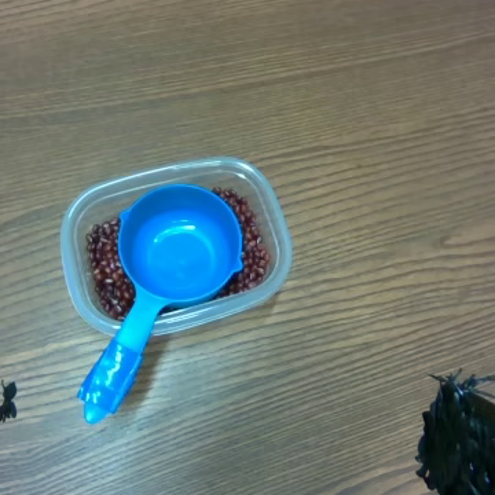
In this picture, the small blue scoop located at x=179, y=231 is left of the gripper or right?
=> The answer is left.
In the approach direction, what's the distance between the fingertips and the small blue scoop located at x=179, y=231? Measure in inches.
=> That'd be 10.3 in.
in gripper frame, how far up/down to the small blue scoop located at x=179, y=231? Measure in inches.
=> It's 2.7 in down in the gripper's frame.
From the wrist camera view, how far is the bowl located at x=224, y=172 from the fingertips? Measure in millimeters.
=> 265 mm.
